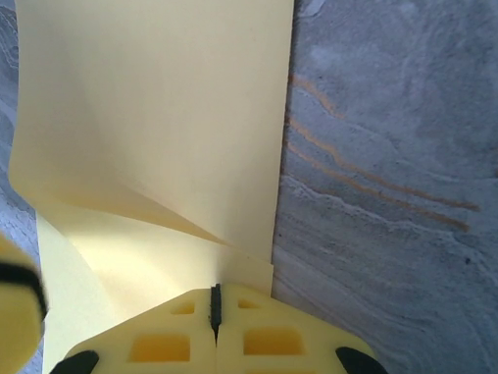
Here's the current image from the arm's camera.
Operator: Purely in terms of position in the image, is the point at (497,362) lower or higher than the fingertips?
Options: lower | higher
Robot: lower
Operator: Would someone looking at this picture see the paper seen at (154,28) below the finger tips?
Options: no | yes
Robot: no
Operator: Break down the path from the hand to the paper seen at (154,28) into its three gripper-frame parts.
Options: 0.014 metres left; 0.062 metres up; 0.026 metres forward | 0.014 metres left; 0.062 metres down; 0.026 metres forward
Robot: 0.014 metres left; 0.062 metres up; 0.026 metres forward
